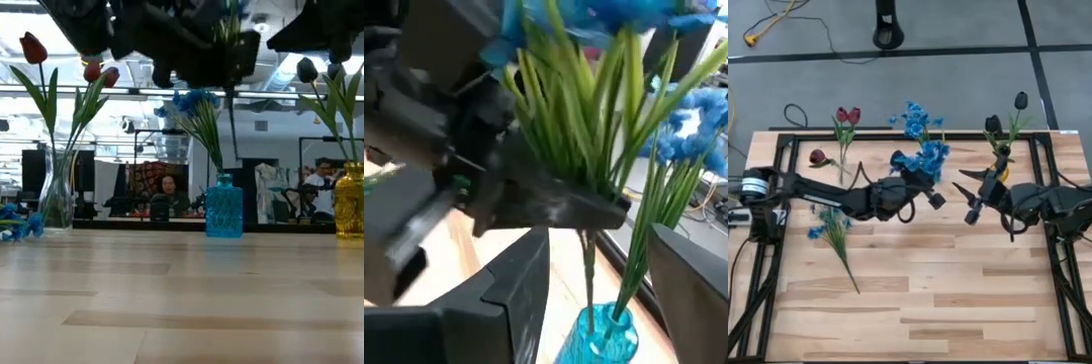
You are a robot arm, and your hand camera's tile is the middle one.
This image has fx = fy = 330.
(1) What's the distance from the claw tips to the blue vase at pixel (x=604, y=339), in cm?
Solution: 22 centimeters
